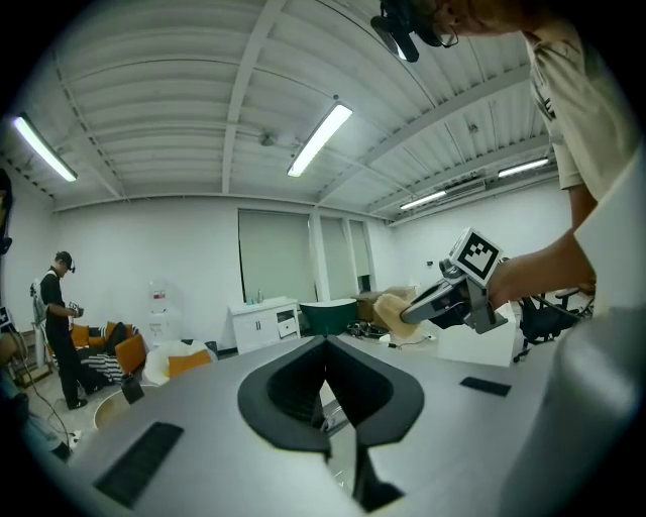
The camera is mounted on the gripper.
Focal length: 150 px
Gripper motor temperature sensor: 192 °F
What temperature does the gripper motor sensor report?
192 °F.

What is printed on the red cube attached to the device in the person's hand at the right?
The cube is white rather than red, and it bears a black-and-white square marker pattern.

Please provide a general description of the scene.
The photo shows a bright room with white walls and a white beamed ceiling, viewed through a wide-angle lens above the dark jaws of a gripper. A person at the right holds a handheld device, while another person in dark clothing stands at the left near orange cushions. A white cabinet and a dark green tub-like object are visible towards the back.

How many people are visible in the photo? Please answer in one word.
Two.

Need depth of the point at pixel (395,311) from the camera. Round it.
Somewhere near 26 cm.

